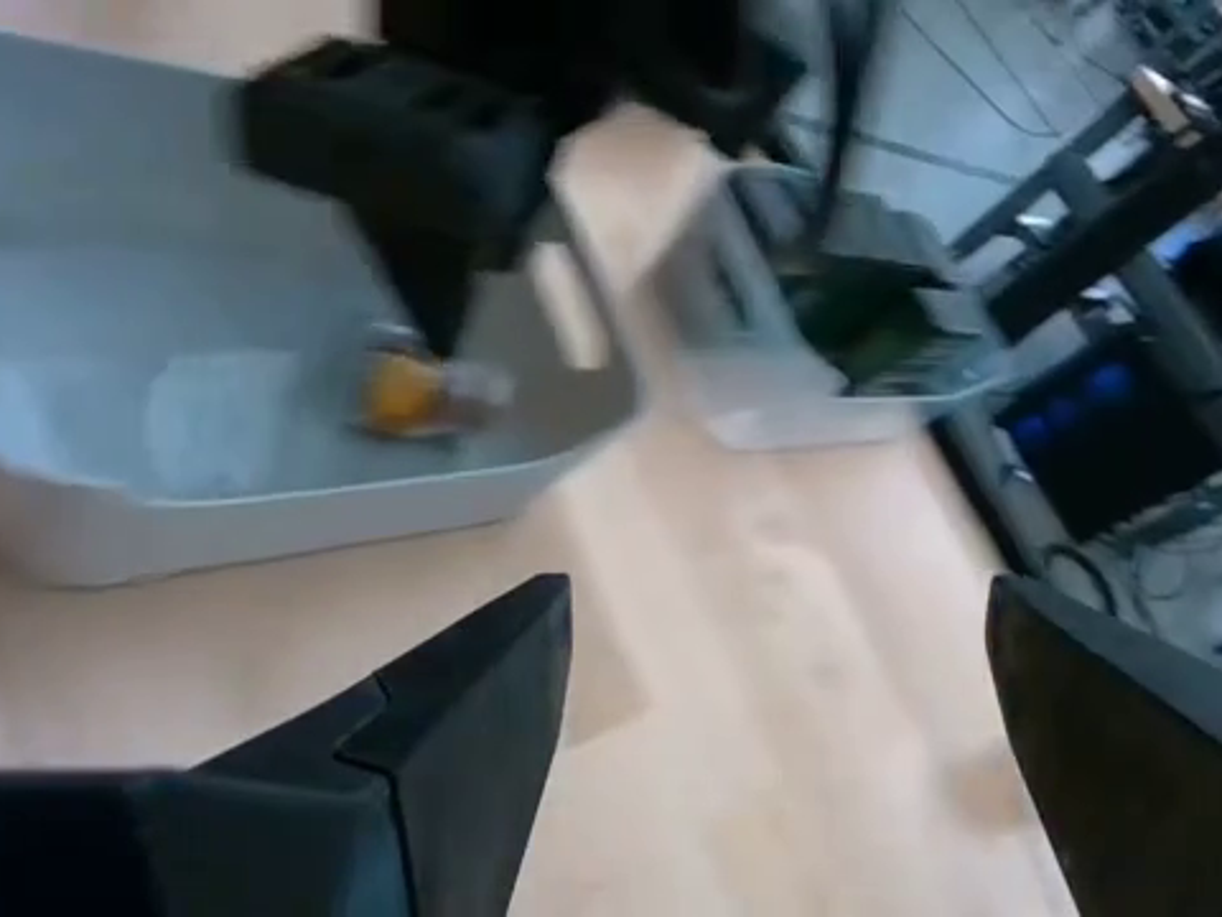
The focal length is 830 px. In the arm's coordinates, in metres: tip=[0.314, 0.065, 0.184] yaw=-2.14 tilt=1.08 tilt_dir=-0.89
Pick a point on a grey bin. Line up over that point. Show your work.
Grey bin: pixel (151, 301)
Where the gripper would land: (397, 861)
Offset right in the picture: about -0.127 m
Offset up in the picture: about 0.169 m
Picture right, in the arm's axes = (cos(yaw), sin(yaw)) = (cos(-2.14), sin(-2.14)) = (-0.539, -0.842)
Picture up, in the arm's axes = (-sin(yaw), cos(yaw)) = (0.842, -0.539)
Move = offset right * picture right + offset up * picture up = -0.127 * (-0.539, -0.842) + 0.169 * (0.842, -0.539) = (0.211, 0.016) m
Target = tip + move = (0.314, 0.065) + (0.211, 0.016) = (0.525, 0.081) m
Length of the move = sqrt(0.211^2 + 0.016^2) = 0.212 m
Already lined up (within 0.02 m)? 0.212 >= 0.02, so no
